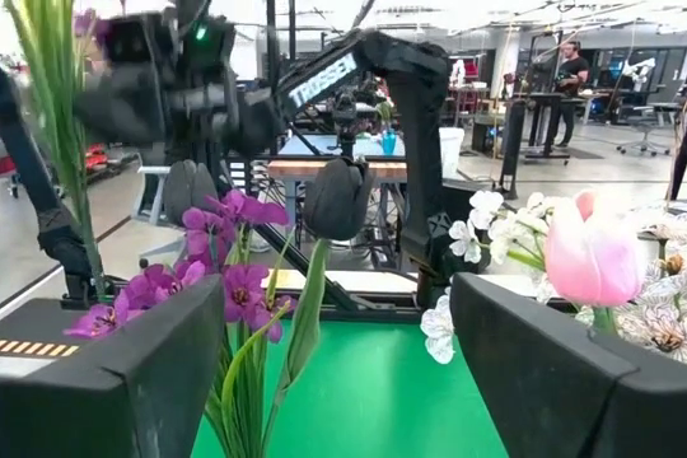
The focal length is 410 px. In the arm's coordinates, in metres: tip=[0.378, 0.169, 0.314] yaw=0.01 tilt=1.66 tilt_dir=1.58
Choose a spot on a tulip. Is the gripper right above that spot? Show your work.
Tulip: pixel (336, 201)
Spot straight below the gripper: below the image
Error right in the image ≈ 0.012 m
Error up in the image ≈ 0.109 m
Image right, in the arm's axes = (cos(yaw), sin(yaw)) = (cos(0.01), sin(0.01)) = (1.000, 0.010)
Image up, in the arm's axes = (-sin(yaw), cos(yaw)) = (-0.010, 1.000)
Move = error right * image right + error up * image up = 0.012 * (1.000, 0.010) + 0.109 * (-0.010, 1.000) = (0.011, 0.109) m
New position = tip + move = (0.378, 0.169) + (0.011, 0.109) = (0.389, 0.278) m
Distance to move = sqrt(0.011^2 + 0.109^2) = 0.110 m
Lined up (within 0.02 m)? 0.110 >= 0.02, so no
